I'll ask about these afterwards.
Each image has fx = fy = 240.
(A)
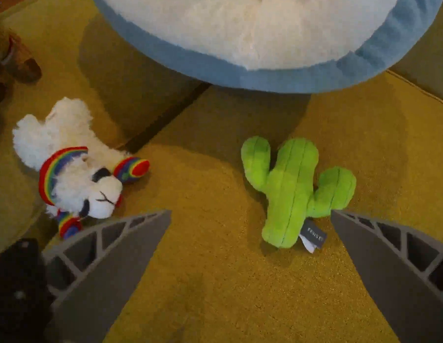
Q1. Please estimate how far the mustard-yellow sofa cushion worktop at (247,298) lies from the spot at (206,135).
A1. ~6.6 inches.

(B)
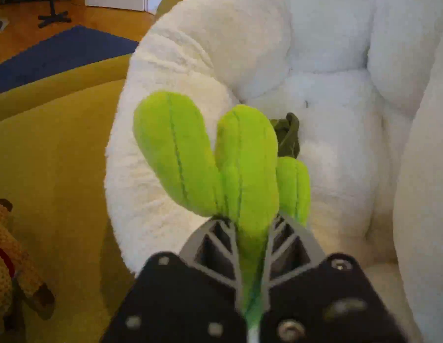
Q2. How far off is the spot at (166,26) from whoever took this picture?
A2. ~9.1 inches.

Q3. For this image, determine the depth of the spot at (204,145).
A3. ~3.7 inches.

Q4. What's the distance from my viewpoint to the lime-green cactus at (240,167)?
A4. ~3.8 inches.

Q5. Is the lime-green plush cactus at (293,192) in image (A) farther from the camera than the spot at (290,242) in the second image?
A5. Yes.

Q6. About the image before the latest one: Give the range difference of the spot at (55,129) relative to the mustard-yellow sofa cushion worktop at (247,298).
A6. ~1.6 inches.

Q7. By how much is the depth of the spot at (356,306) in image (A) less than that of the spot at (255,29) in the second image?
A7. 2.4 inches.

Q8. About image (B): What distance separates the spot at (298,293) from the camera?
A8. ~2.5 inches.

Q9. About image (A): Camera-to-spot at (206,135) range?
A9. ~10.7 inches.

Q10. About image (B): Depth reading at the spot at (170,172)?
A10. ~3.6 inches.

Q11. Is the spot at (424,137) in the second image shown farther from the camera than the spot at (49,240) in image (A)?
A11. No.

